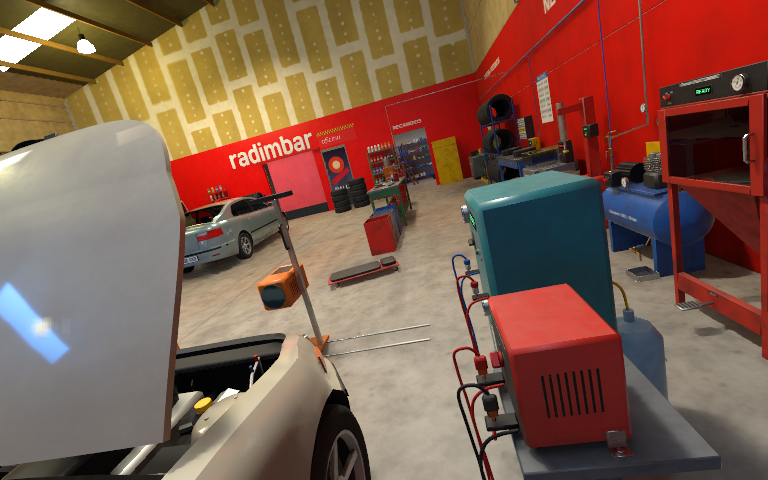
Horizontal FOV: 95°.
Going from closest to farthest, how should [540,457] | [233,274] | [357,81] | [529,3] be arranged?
[540,457], [529,3], [233,274], [357,81]

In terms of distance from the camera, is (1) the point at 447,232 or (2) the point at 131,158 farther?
(1) the point at 447,232

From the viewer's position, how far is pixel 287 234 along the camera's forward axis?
9.275 feet

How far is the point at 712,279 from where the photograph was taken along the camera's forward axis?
261.7cm

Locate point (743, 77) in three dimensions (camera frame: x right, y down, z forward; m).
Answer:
(1.588, -0.718, 1.558)

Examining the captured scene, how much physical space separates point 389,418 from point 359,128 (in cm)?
1242.0

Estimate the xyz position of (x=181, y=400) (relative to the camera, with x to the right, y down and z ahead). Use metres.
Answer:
(-0.885, 0.701, 1.541)

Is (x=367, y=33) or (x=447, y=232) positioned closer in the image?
(x=447, y=232)

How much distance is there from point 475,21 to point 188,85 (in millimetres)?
10788

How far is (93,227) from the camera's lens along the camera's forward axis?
100.9 centimetres

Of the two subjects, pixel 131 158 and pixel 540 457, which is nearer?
pixel 540 457

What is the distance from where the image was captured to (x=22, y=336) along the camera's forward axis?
917 millimetres

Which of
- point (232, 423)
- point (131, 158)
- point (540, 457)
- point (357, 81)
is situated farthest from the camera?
point (357, 81)

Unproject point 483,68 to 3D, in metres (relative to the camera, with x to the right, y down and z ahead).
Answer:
(3.028, -5.218, 10.730)

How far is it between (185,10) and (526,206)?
15.903 metres

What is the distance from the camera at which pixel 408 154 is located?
1747.6 cm

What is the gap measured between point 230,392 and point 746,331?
110.38 inches

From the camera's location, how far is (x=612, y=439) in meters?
0.679

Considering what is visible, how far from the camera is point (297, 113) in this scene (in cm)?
1342.2

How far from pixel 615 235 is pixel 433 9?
455.28 inches

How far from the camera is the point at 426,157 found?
55.711 feet

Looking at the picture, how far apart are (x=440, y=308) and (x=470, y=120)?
10.984 metres

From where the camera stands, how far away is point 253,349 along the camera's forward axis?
176.4 cm
